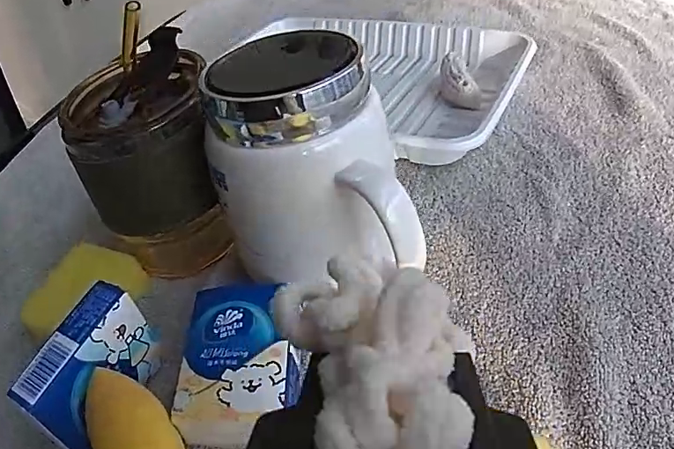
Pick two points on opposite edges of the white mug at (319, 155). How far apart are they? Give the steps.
Physical size ≈ 8.1 cm
Edges: (216, 189), (390, 133)
Apparent size = sqrt((390 - 216)^2 + (189 - 133)^2) = 183 px
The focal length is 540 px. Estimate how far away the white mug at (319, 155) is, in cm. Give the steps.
Depth = focal length * physical size / apparent size = 540 * 8.1 / 183 = 23.9 cm
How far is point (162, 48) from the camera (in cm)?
26.7
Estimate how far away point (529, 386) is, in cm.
22.5
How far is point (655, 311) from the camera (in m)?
0.25
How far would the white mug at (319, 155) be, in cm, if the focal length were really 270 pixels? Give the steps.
Depth = focal length * physical size / apparent size = 270 * 8.1 / 183 = 12.0 cm
